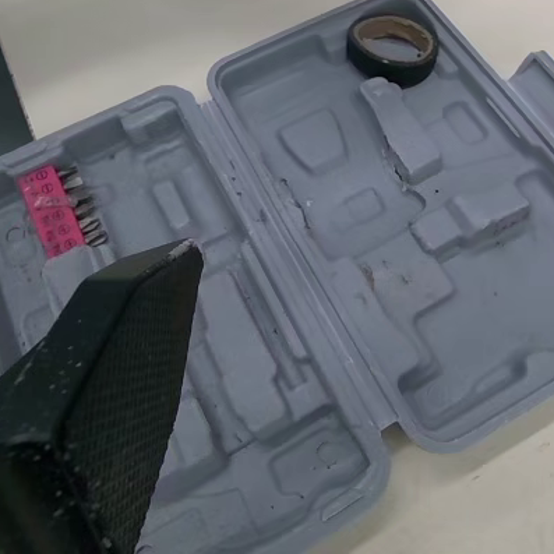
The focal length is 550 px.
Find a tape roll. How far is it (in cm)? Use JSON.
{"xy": [391, 64], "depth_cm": 25.3}
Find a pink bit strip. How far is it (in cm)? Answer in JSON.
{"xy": [49, 204], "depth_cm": 23.1}
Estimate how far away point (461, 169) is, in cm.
24.1
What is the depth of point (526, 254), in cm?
22.7
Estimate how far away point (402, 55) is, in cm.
26.9
